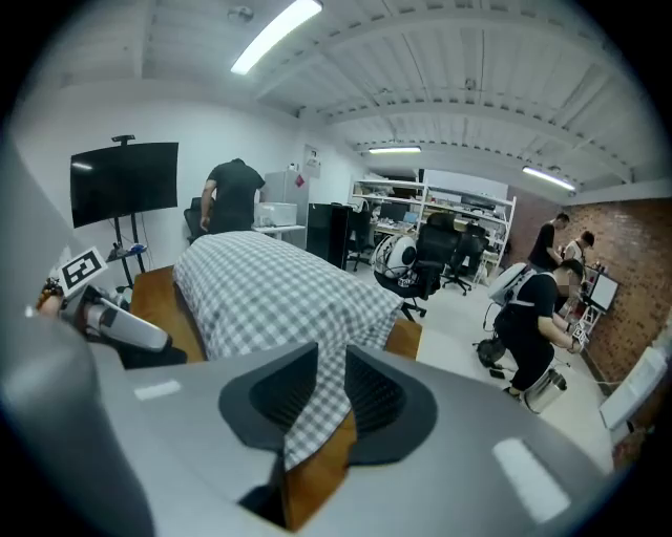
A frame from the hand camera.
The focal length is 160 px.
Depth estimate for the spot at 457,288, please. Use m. approximately 2.24m
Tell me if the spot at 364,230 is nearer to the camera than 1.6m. no
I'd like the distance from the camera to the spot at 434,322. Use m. approximately 1.47m
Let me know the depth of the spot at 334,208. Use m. approximately 1.65m
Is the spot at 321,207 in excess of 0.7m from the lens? yes
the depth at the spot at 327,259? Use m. approximately 1.77m
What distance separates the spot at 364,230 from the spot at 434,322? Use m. approximately 1.48m
